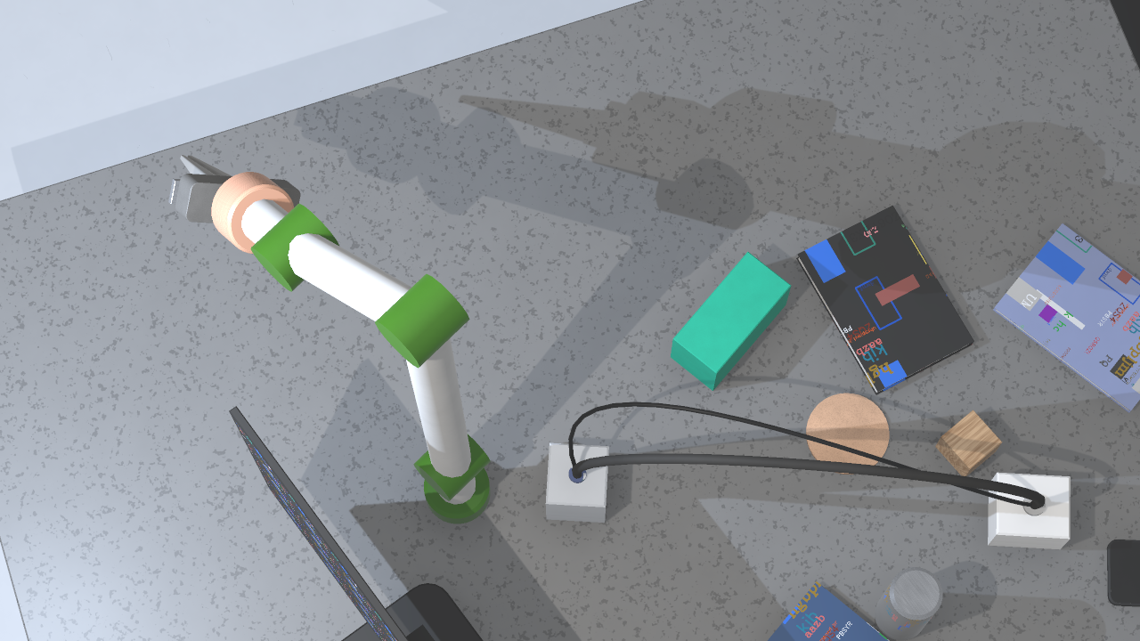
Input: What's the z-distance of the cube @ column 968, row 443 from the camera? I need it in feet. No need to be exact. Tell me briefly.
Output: Depth: 9 feet.
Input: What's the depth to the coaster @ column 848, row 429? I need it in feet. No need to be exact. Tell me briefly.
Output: Depth: 9 feet.
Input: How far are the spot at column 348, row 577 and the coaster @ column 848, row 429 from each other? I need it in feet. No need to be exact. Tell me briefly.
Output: Roughly 2 feet in a straight line.
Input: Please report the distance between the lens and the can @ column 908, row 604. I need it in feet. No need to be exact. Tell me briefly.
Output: I'd estimate 8 feet.
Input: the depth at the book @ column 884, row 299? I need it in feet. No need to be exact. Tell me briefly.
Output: Estimated at 9 feet.
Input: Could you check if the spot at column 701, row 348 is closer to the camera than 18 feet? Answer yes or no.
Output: yes
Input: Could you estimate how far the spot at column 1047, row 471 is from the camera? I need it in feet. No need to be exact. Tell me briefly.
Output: 9 feet.
